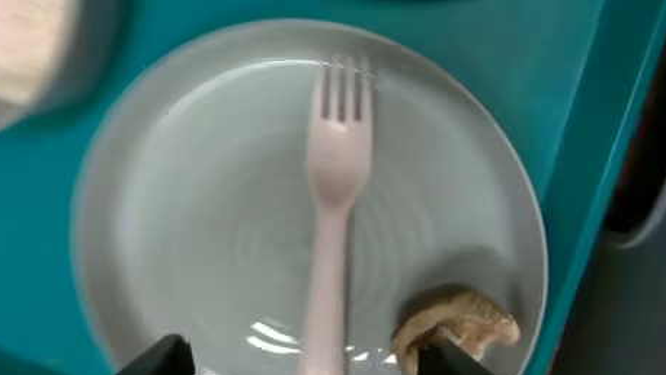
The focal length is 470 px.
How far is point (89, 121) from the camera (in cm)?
21.6
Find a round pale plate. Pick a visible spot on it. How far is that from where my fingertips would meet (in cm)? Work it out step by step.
Where the fingertips would meet: at (303, 361), depth ≈ 9.5 cm
Round pale plate: at (194, 224), depth ≈ 20.9 cm
Forward = object depth − fingertip depth = 20.9 − 9.5 = 11.4 cm
Right of the fingertips ≈ -4.8 cm
Down from the fingertips ≈ -1.9 cm
Distance = √(forward² + right² + down²) = √(11.4² + (-4.8)² + (-1.9)²) = 12.5 cm
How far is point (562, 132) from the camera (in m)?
0.174
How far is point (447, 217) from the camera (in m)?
0.185
